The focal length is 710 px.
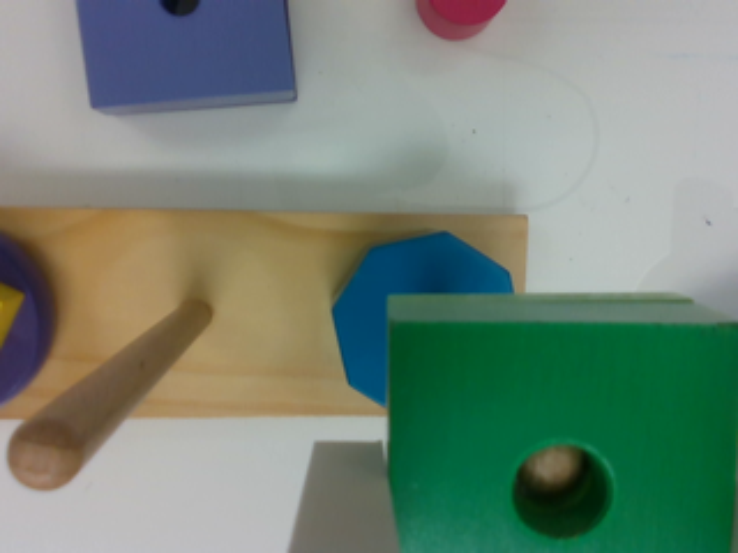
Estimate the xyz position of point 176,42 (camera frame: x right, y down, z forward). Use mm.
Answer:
(-75, -90, 275)

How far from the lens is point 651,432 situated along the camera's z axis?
110 millimetres

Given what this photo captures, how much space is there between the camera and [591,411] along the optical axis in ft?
0.360

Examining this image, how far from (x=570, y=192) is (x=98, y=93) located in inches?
7.96

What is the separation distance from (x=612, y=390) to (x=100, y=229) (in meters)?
0.235

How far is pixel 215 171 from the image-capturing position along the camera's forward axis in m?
0.307

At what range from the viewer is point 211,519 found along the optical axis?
32.2cm

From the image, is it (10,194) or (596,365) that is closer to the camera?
(596,365)

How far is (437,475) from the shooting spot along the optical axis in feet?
0.369

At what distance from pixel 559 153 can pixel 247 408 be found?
6.95 inches

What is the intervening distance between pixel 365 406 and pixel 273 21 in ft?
0.531

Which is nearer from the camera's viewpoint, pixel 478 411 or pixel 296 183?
pixel 478 411

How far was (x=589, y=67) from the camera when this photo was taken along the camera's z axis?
313 millimetres

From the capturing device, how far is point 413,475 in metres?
0.113

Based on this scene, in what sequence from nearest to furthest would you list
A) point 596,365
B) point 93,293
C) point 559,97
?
point 596,365, point 93,293, point 559,97

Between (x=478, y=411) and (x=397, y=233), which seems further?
(x=397, y=233)

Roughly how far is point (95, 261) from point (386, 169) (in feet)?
0.419

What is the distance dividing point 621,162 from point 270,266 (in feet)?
0.533

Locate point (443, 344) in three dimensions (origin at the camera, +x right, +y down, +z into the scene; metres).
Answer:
(0.011, 0.011, 0.109)

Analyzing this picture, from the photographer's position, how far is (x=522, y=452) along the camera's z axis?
11.1 centimetres

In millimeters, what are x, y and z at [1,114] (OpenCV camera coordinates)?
(-155, -68, 299)

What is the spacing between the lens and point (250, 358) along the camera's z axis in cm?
29.9

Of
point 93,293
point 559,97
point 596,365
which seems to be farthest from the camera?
point 559,97
